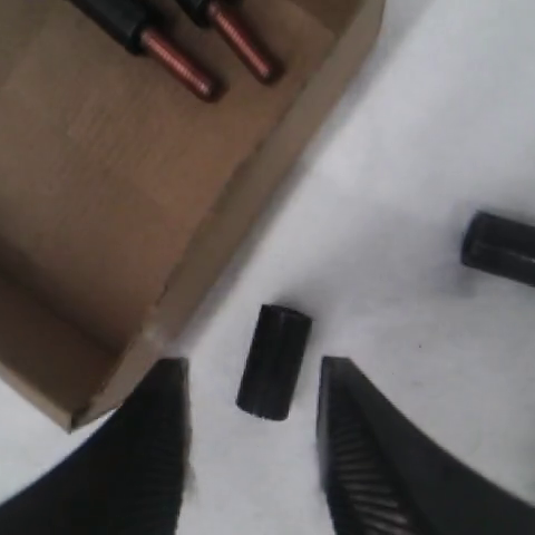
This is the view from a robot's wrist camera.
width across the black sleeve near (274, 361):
17 millimeters
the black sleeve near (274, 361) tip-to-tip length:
35 millimeters
